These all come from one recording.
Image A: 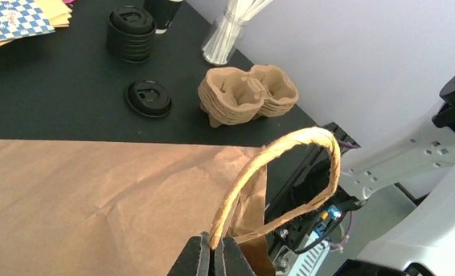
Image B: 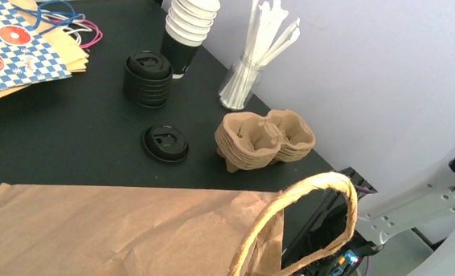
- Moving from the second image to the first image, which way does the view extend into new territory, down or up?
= down
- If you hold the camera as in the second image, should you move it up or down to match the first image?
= down
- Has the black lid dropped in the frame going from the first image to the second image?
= yes
